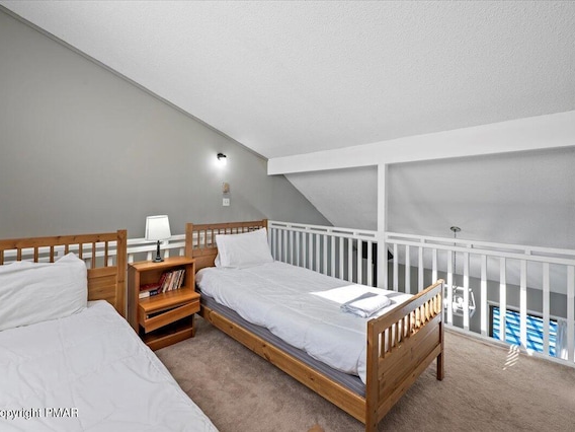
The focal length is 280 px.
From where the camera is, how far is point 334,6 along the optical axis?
189 centimetres

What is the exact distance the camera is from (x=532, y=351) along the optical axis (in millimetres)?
2572

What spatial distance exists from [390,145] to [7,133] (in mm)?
3889

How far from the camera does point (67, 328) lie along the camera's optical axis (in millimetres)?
1723

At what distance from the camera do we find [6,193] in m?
2.48

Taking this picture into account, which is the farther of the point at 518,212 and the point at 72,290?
the point at 518,212

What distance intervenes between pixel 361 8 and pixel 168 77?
2149 mm

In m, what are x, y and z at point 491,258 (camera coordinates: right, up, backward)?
(2.98, -0.62, -4.25)

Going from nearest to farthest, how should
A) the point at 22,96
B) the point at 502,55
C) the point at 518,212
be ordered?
1. the point at 502,55
2. the point at 22,96
3. the point at 518,212

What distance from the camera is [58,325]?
69.2 inches

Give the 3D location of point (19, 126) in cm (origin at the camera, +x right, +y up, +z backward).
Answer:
(-258, 86, -254)

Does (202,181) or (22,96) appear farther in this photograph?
(202,181)

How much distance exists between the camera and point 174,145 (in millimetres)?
3561

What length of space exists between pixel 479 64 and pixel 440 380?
92.0 inches

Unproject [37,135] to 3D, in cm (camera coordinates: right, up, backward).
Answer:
(-249, 80, -263)

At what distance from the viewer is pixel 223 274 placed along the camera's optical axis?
9.72 ft

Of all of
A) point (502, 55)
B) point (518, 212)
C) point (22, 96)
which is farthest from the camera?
point (518, 212)

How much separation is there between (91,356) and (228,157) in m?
3.15

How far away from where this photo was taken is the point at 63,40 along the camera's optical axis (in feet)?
9.03

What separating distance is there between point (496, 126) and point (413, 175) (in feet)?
3.58

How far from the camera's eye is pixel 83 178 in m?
2.90

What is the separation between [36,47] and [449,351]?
492 cm

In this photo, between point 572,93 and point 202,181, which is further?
point 202,181
